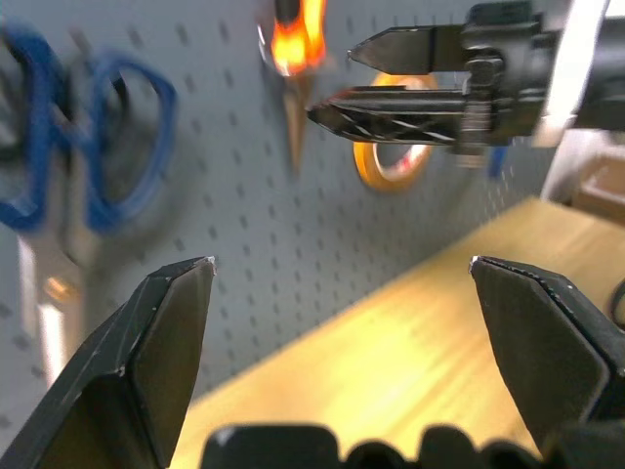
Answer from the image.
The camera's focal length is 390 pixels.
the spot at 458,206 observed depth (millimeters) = 481
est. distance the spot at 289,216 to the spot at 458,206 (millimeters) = 270
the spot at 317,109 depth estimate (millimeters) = 215
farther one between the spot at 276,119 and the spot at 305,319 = spot at 305,319
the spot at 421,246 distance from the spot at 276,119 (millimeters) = 274
